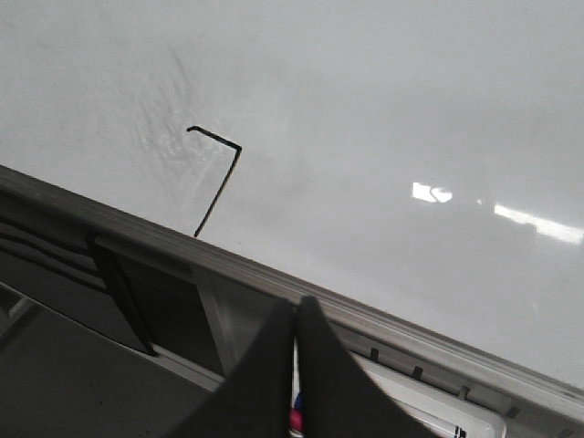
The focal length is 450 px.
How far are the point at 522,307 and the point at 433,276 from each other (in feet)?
0.166

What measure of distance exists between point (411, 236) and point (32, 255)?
1.756 ft

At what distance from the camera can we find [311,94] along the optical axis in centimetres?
29.5

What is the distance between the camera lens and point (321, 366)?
0.262 ft

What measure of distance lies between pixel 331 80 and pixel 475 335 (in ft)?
0.594

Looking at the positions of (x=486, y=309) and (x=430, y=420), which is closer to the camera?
(x=486, y=309)

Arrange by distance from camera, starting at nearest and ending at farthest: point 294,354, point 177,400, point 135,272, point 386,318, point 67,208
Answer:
point 294,354, point 386,318, point 67,208, point 135,272, point 177,400

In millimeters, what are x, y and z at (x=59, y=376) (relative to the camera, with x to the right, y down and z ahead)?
(-603, 427, 1153)

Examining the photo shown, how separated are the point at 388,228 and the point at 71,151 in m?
0.266

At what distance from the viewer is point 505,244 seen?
0.261 m

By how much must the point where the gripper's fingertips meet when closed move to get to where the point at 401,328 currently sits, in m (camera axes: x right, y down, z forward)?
(0.066, 0.044, 0.167)

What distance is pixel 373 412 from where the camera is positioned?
66 mm

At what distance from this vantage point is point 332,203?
0.971 feet

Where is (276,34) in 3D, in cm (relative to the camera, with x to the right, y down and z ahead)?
(-1.3, -11.7, 30.0)

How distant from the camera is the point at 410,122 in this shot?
27.4 centimetres

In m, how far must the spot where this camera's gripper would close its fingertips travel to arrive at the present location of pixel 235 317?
0.376

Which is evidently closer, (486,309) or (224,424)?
(224,424)

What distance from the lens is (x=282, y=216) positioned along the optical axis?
31.0 centimetres

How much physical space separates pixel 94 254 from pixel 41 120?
19.0 cm

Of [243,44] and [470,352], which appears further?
[243,44]

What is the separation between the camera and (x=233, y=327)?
1.635ft

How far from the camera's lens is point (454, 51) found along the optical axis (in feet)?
0.859

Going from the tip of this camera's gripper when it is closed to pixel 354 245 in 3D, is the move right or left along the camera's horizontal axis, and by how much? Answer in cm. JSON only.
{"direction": "right", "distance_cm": 3.8}

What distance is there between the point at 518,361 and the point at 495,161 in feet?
0.386

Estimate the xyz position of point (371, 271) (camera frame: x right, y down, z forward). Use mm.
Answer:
(49, 40, 290)

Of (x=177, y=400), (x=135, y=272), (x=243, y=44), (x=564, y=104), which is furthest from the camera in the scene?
(x=177, y=400)

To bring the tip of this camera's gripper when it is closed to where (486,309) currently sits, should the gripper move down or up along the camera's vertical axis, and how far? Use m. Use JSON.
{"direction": "down", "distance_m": 0.028}
